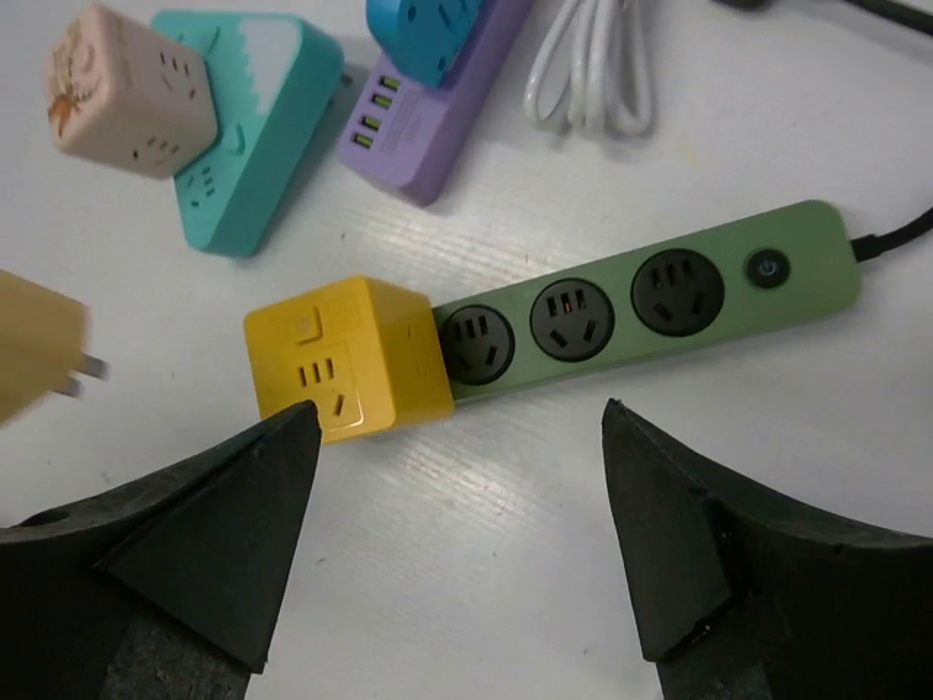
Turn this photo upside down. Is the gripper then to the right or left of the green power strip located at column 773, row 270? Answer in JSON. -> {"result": "right"}
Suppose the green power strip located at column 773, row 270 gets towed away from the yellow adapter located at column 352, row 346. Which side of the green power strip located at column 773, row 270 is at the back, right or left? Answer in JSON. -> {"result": "left"}
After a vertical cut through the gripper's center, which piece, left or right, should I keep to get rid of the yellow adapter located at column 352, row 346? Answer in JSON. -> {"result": "right"}
